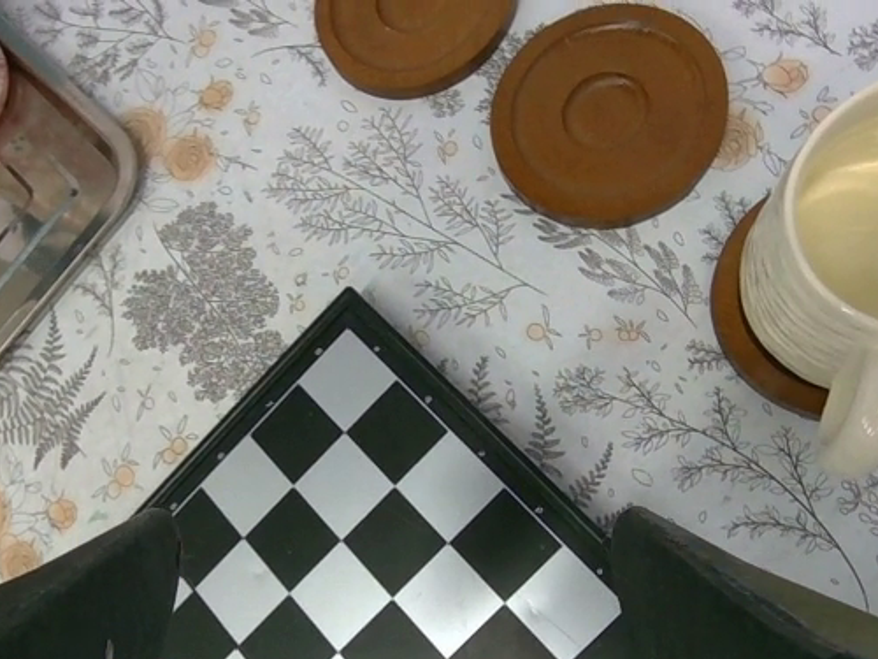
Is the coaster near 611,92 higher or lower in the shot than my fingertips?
Higher

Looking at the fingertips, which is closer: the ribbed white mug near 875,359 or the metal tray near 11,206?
ribbed white mug

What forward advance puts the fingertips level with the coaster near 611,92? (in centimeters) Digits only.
27.3

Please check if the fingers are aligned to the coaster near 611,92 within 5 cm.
No

